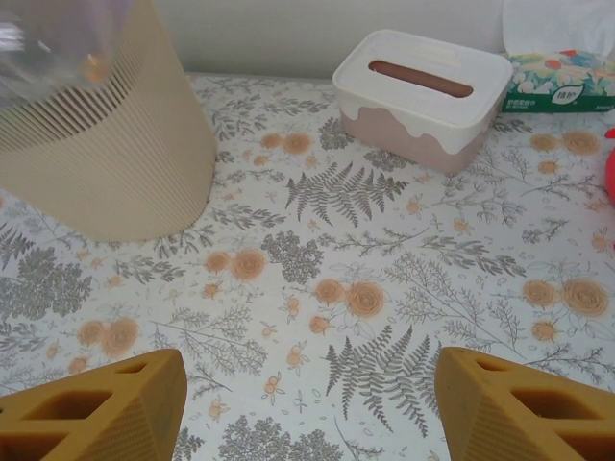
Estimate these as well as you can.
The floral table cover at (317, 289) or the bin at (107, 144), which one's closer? the bin
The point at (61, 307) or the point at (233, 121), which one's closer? the point at (61, 307)
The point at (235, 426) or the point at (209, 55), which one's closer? the point at (235, 426)
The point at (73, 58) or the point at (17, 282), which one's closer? the point at (73, 58)
